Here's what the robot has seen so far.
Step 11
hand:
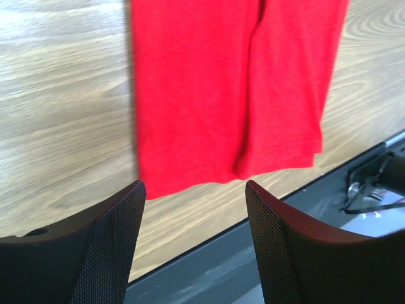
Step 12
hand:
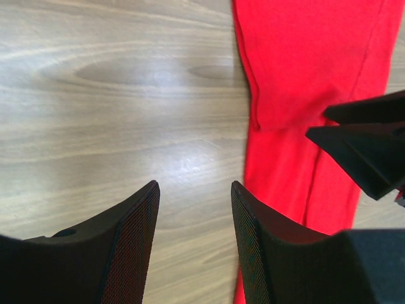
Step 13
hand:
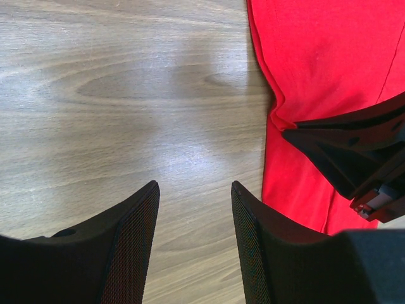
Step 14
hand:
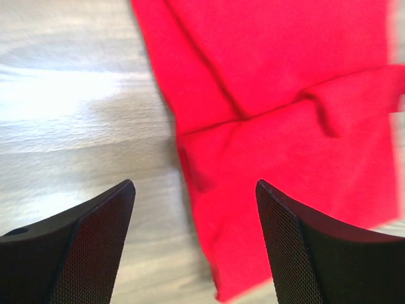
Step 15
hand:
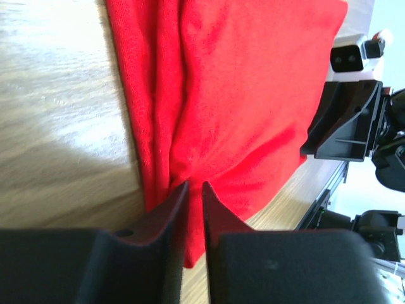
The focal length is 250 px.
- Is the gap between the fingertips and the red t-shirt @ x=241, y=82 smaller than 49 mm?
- No.
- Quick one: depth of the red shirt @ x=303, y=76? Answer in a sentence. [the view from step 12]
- Relative to the camera, the red shirt @ x=303, y=76 sits at a depth of 288 mm.
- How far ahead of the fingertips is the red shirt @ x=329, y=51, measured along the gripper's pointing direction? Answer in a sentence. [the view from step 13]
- Only counting the approach direction, the red shirt @ x=329, y=51 is forward of the fingertip plane by 158 mm.
